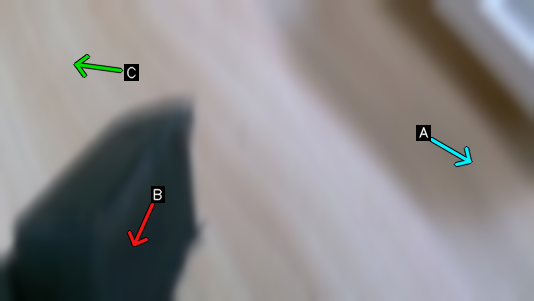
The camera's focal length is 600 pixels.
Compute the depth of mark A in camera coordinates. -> 228 mm
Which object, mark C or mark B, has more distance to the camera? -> Mark C
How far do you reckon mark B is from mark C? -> 158 mm
